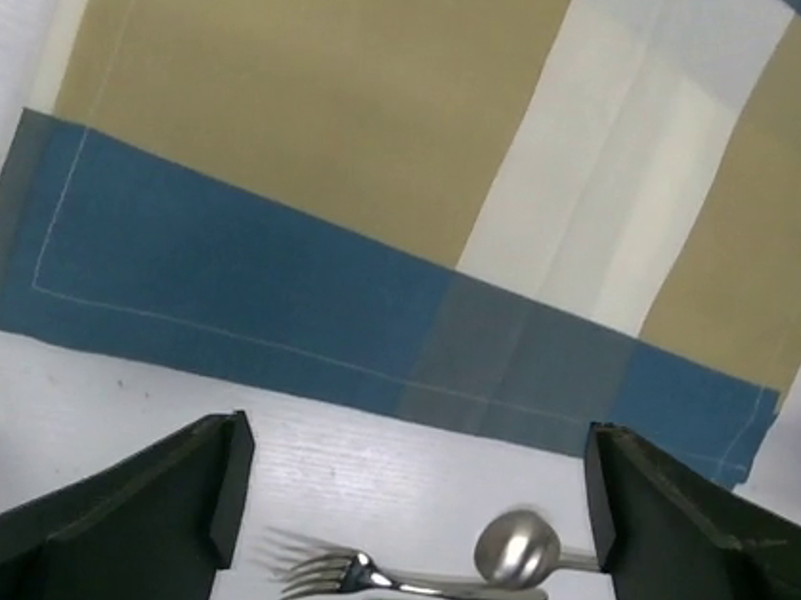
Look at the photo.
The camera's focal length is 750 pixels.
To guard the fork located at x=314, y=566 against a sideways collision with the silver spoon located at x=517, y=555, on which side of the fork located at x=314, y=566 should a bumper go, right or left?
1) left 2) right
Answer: 2
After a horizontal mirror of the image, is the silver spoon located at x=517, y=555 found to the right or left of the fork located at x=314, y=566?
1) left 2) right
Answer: 1
